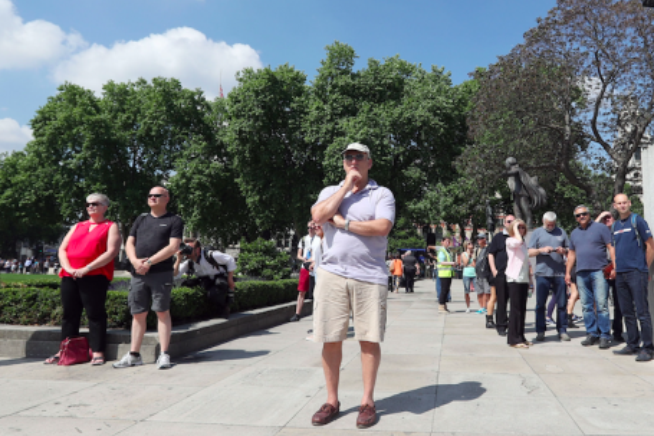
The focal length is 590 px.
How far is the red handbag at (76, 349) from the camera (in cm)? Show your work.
Endpoints: (59, 351), (90, 351)
Physical size ≈ 31.0 cm
Size in the image = 90 - 59 = 31 px
Depth = focal length × physical size / size in the image = 590 × 31.0 / 31 = 590.0 cm
